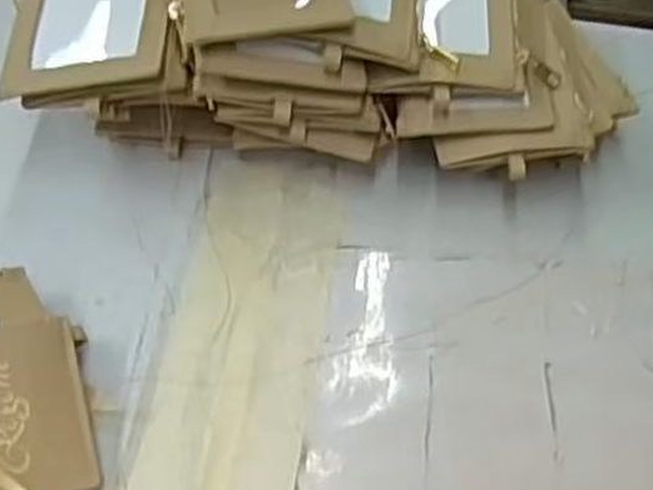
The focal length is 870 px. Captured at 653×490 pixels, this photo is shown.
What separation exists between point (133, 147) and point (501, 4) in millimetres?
195

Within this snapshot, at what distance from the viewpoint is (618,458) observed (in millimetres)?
350

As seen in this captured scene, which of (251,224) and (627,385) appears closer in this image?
(627,385)

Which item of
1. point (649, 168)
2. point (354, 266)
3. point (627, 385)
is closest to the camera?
point (627, 385)

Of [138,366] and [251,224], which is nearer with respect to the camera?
[138,366]

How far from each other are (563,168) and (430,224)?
8.1cm

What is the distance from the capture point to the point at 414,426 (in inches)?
14.17

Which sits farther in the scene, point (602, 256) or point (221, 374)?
point (602, 256)

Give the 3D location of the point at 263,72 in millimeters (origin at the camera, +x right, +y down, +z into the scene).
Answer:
(-26, -74, 402)

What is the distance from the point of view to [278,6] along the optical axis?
1.310 feet

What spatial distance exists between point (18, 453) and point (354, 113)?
20.5 cm

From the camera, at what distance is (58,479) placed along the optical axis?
333 millimetres

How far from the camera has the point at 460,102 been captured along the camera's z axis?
1.353 feet

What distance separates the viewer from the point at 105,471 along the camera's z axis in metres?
0.346

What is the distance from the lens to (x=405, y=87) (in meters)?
0.414

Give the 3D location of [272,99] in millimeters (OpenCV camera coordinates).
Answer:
(-22, -62, 405)

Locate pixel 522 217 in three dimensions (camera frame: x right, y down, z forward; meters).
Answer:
(0.100, -0.013, 0.440)

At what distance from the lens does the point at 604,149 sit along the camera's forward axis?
47.2 centimetres

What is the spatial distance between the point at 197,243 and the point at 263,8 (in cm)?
10.9

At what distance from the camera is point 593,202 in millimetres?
447

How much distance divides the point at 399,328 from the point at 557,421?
0.266 feet

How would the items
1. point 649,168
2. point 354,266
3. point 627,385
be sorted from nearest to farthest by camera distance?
1. point 627,385
2. point 354,266
3. point 649,168

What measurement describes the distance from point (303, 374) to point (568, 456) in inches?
4.66
